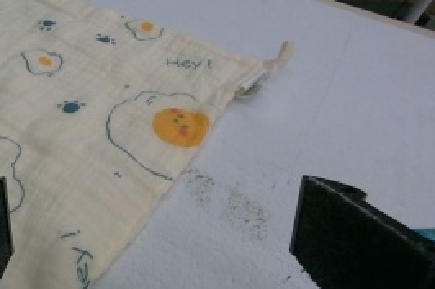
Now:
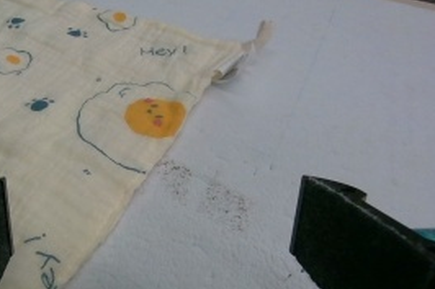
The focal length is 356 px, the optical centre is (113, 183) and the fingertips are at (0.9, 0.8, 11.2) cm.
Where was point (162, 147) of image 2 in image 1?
[187, 156]
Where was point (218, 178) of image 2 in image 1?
[239, 189]
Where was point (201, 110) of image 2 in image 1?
[224, 123]
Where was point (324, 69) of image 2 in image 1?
[340, 91]
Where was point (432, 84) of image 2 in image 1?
out of view
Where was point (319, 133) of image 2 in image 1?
[334, 152]
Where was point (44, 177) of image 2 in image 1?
[78, 177]
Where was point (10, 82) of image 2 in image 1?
[42, 83]
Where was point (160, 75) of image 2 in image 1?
[185, 87]
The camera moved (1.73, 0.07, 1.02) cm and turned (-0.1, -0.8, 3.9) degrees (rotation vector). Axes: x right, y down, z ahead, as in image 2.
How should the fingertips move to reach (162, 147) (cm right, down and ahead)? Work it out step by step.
In image 1: (187, 156)
Lens distortion: small
Corrected for the turn = (187, 156) rotated by (0.1, 0.8, -3.9) degrees = (190, 150)
Parallax in x = 190 - 162 = 28 px
Pixels from centre = 190 - 113 = 77 px
Depth = (focal length * move right - pixels from centre * move ahead) / parallax = (356 * 1.73 - 77 * 1.02) / 28 = (615.88 - 78.54) / 28 = 537.34 / 28 = 19.2 cm
Right of the camera = (x - centre x) * depth / focal length = (162 - 113) * 19.2 / 356 = 2.6 cm
Down from the camera = (y - centre y) * depth / focal length = (147 - 183) * 19.2 / 356 = -1.9 cm
From the fingertips = (right, down, depth) - fingertips = (2.6, -1.9, 19.2) - (0.9, 0.8, 11.2) = (1.7, -2.7, 8.0) cm
Would the fingertips close on that exact spot? no
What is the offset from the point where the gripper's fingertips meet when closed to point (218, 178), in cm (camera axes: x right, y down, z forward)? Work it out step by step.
In image 1: (239, 189)
Lens distortion: small
Corrected for the turn = (239, 189) rotated by (0.1, 0.8, -3.9) degrees = (245, 180)
Parallax in x = 245 - 218 = 27 px
Pixels from centre = 245 - 113 = 132 px
Depth = (focal length * move right - pixels from centre * move ahead) / parallax = (356 * 1.73 - 132 * 1.02) / 27 = (615.88 - 134.64) / 27 = 481.24 / 27 = 17.8 cm
Right of the camera = (x - centre x) * depth / focal length = (218 - 113) * 17.8 / 356 = 5.2 cm
Down from the camera = (y - centre y) * depth / focal length = (178 - 183) * 17.8 / 356 = -0.2 cm
From the fingertips = (right, down, depth) - fingertips = (5.2, -0.2, 17.8) - (0.9, 0.8, 11.2) = (4.3, -1.0, 6.6) cm
Would the fingertips close on that exact spot? no
